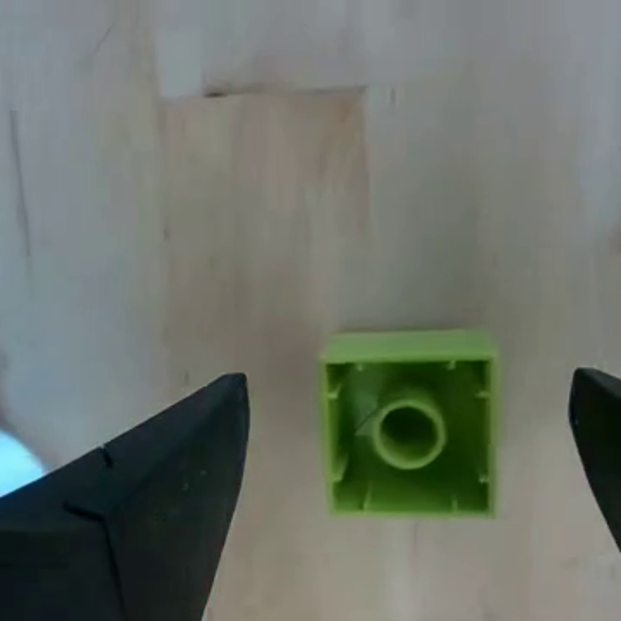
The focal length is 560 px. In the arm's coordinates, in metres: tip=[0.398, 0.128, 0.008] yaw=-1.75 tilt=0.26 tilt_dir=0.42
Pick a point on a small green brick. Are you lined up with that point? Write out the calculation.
Small green brick: at (409, 425)
Spot straight below the gripper: (423, 403)
Error right in the picture ≈ -0.002 m
Error up in the picture ≈ -0.003 m
Picture right, in the arm's axes = (cos(yaw), sin(yaw)) = (cos(-1.75), sin(-1.75)) = (-0.178, -0.984)
Picture up, in the arm's axes = (-sin(yaw), cos(yaw)) = (0.984, -0.178)
Move = error right · picture right + error up · picture up = -0.002 · (-0.178, -0.984) + (-0.003) · (0.984, -0.178) = (-0.003, 0.003) m
Goal = tip + move = (0.398, 0.128) + (-0.003, 0.003) = (0.395, 0.131) m
Length of the move = √((-0.003)² + 0.003²) = 0.004 m
Lined up (within 0.02 m)? 0.004 < 0.02, so yes
